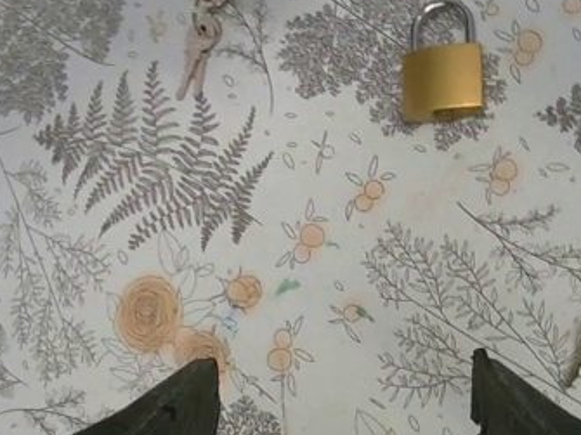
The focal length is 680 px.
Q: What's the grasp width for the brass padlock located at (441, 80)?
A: 3.4 centimeters
